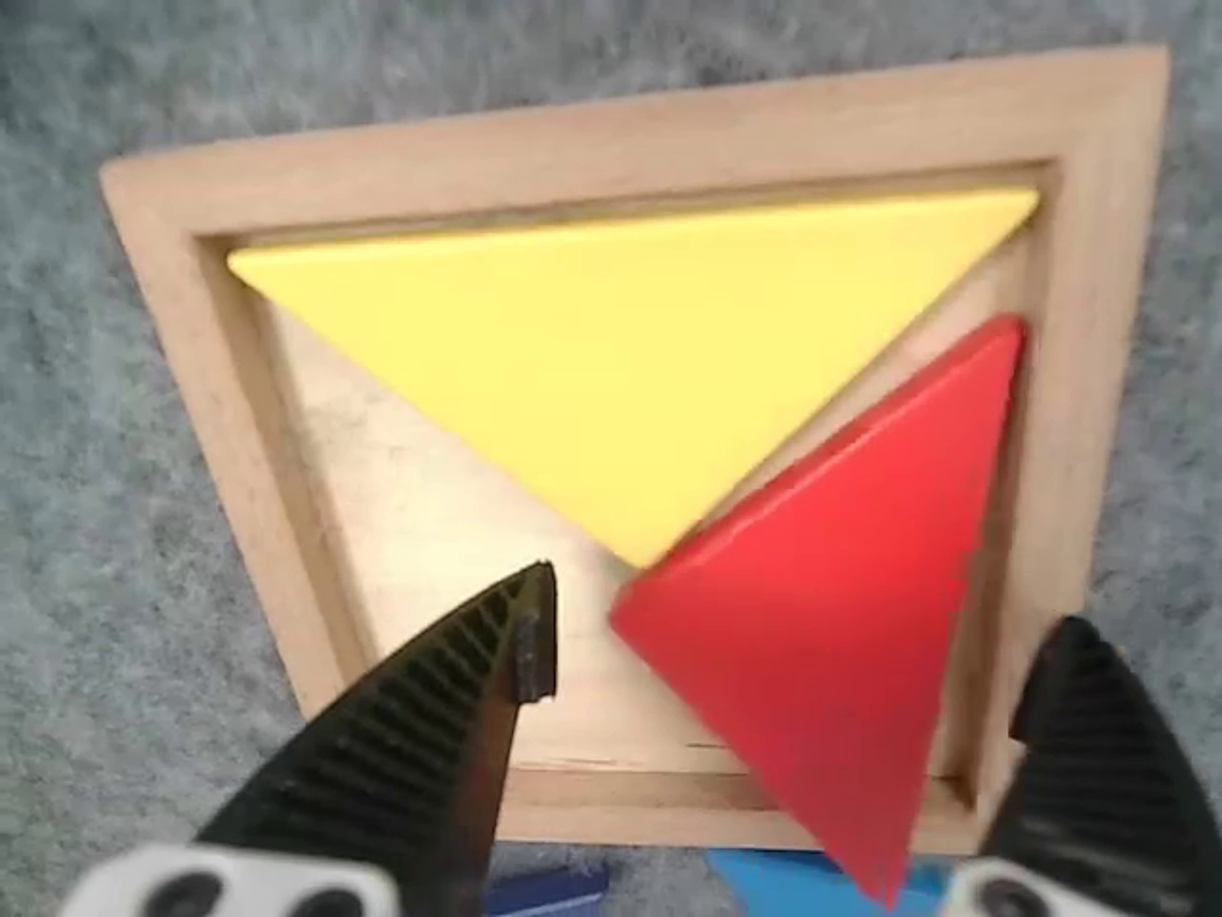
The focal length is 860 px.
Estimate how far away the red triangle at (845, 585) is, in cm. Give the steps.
Actual span ≈ 4.2 cm
Opposite edges: (676, 548), (958, 611)
Span in the image = √((958 - 676)² + (611 - 548)²) = 289 px
Depth = focal length × actual span / span in the image = 860 × 4.2 / 289 = 12.5 cm
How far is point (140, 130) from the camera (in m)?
0.12
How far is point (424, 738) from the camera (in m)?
0.09
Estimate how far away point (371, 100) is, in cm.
11.3
